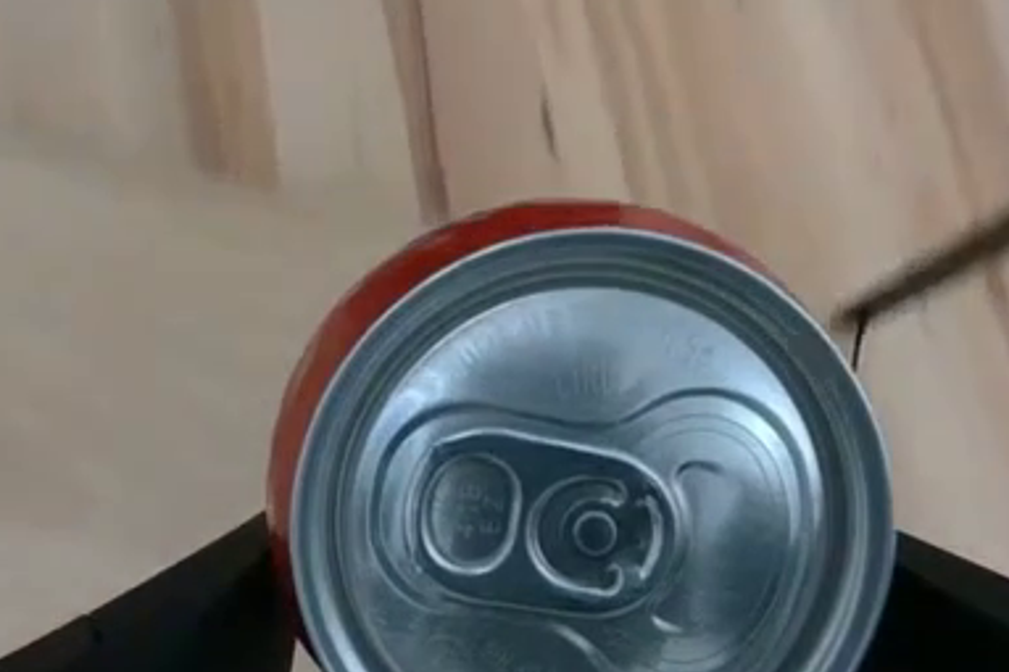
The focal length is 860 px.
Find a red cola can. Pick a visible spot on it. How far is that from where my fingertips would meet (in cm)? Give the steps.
Where the fingertips would meet: pixel (568, 537), depth ~ 10.9 cm
Red cola can: pixel (578, 507), depth ~ 8.3 cm
Ahead = object depth - fingertip depth = 8.3 - 10.9 = -2.6 cm
Right of the fingertips ~ -0.2 cm
Down from the fingertips ~ -0.7 cm
Straight-line distance = sqrt(ahead**2 + right**2 + down**2) = sqrt((-2.6)**2 + (-0.2)**2 + (-0.7)**2) = 2.7 cm
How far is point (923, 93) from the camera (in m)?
0.298
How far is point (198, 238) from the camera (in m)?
0.246
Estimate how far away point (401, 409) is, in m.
0.082
